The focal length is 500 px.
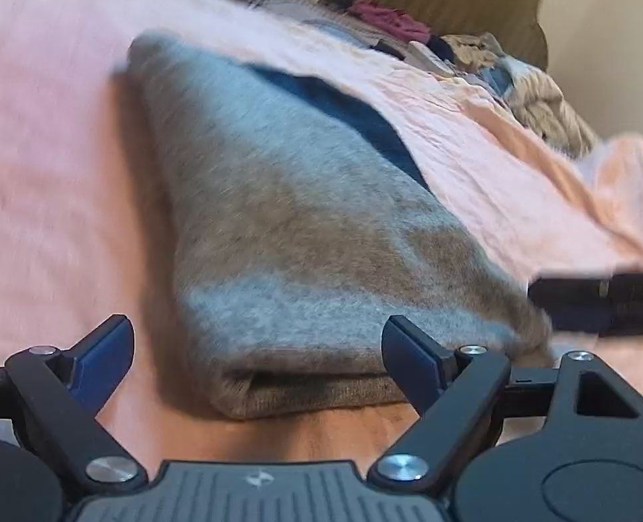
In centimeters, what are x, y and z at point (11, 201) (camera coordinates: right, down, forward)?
(-12.1, -2.1, 16.5)

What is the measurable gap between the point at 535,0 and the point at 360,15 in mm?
910

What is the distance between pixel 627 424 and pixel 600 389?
19 mm

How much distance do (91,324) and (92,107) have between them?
15.1 centimetres

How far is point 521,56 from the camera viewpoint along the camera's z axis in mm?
1922

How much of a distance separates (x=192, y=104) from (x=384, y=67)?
0.55 metres

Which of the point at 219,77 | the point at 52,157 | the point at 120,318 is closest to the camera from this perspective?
the point at 120,318

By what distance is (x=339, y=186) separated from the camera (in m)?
0.21

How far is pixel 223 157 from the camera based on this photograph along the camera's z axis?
0.674 ft

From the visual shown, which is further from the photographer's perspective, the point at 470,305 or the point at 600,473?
the point at 470,305

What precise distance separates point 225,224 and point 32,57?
19.7 cm

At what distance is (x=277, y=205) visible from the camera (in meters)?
0.19

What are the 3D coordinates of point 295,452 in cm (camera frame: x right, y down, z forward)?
(-0.7, 6.4, 15.5)

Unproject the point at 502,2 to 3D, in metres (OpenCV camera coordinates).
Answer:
(0.760, -1.001, 1.692)

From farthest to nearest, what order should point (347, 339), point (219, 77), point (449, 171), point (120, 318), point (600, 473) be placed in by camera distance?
point (449, 171), point (219, 77), point (347, 339), point (120, 318), point (600, 473)

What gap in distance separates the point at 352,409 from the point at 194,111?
158mm

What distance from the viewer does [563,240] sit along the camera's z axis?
18.58 inches

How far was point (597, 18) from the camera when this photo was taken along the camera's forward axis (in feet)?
6.27

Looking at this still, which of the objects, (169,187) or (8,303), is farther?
(169,187)

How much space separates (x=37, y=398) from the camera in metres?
0.07

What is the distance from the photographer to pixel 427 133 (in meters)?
0.53

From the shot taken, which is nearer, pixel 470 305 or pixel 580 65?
pixel 470 305

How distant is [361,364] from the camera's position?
0.16m
